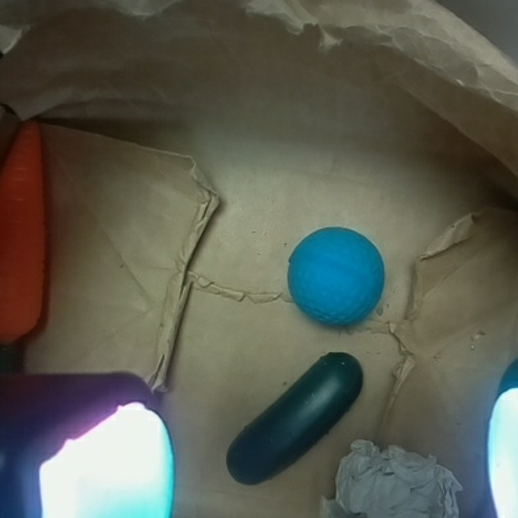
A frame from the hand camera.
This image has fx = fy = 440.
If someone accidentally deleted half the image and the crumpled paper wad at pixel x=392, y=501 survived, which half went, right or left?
left
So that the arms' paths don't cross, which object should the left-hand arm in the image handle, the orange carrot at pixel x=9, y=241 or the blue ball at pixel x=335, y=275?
the orange carrot
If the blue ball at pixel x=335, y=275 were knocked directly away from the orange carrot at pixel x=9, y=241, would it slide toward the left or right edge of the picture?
right
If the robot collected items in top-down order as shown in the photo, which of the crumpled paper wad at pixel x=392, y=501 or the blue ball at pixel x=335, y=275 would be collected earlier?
the blue ball
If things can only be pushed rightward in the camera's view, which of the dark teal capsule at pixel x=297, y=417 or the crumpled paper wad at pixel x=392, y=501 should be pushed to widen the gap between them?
the crumpled paper wad
